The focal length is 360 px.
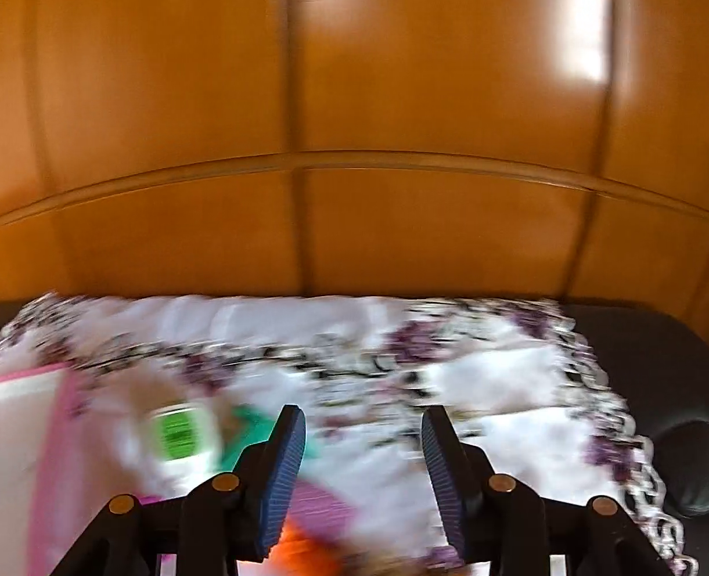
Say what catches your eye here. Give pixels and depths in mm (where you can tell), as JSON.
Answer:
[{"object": "pink tray", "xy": [60, 436]}, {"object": "green-and-white case", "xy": [178, 434], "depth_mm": 220}, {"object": "orange block", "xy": [312, 553], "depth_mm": 169}, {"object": "tablecloth", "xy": [516, 389], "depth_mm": 304}]

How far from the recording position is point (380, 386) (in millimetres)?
314

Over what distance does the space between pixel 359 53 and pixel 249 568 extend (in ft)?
1.522

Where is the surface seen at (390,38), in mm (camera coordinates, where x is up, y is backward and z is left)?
(268, -311, -36)

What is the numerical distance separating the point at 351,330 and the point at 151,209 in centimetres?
30.7

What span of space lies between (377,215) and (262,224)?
0.142m

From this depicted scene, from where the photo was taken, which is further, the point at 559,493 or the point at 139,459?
the point at 139,459

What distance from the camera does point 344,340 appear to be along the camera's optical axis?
1.190 ft

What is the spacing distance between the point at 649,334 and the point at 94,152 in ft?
2.602

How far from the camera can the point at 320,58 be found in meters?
0.324

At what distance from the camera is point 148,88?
12.75 inches

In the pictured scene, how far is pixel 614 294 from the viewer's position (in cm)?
47.7

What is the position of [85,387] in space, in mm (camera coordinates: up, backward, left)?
(-97, -289, 288)

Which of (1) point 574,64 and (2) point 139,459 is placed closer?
(2) point 139,459

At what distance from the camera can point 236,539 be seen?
0.195 ft

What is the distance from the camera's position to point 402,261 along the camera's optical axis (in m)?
0.458

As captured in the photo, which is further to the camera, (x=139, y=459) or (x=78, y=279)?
(x=78, y=279)

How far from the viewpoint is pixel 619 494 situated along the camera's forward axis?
198 mm
